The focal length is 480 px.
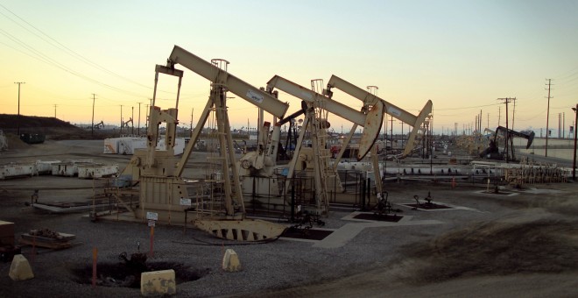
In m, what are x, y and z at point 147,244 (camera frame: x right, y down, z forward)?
(-3.75, 2.52, 12.65)

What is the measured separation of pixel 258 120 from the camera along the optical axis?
19.3m

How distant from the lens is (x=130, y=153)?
54.6m

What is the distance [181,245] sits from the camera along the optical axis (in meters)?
12.5

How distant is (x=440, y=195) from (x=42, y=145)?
194 ft

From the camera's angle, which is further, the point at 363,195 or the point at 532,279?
the point at 363,195

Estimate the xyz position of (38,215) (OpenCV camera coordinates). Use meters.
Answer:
(-8.91, 2.35, 16.94)

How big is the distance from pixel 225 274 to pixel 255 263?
109 cm

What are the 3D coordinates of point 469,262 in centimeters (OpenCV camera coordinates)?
(422, 264, 1112)

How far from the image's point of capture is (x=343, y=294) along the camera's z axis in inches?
340

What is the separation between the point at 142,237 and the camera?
13508mm

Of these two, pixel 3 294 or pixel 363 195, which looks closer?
pixel 3 294

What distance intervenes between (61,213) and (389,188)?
17939 mm

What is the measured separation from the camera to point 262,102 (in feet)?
49.5

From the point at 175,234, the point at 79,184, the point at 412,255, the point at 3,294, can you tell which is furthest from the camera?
the point at 79,184

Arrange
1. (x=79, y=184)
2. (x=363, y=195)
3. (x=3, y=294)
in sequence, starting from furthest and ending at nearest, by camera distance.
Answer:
(x=79, y=184) → (x=363, y=195) → (x=3, y=294)

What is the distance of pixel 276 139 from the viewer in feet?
63.1

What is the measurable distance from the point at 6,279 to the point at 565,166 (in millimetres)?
50740

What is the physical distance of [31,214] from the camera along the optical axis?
56.0 feet

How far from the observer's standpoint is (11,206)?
61.5 ft

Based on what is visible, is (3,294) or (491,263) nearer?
(3,294)

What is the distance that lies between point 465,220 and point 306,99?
24.6 feet

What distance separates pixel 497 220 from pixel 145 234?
1231cm
